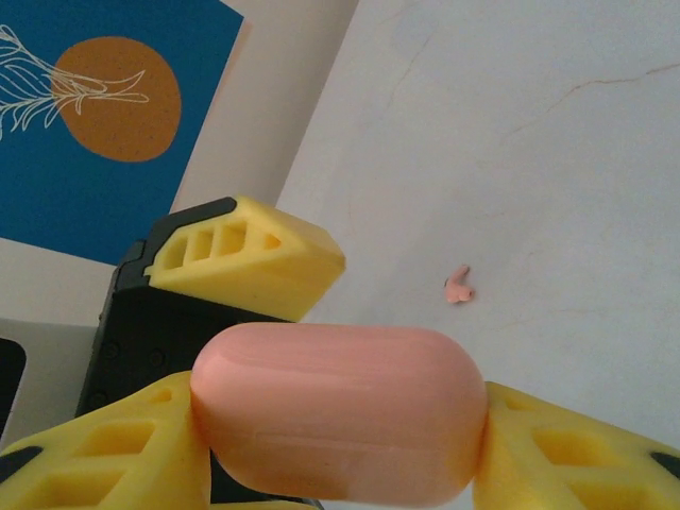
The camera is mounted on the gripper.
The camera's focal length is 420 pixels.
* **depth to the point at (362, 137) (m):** 0.51
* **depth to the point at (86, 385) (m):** 0.14
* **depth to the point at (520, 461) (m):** 0.06
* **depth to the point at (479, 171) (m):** 0.35
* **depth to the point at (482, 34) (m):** 0.40
